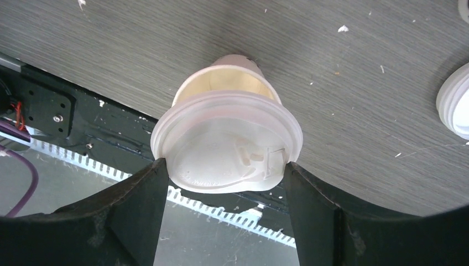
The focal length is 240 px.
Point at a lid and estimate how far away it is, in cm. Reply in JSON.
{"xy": [227, 136], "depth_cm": 13.1}
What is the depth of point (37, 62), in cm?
29.1
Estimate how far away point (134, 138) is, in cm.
33.4
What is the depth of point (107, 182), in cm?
37.7
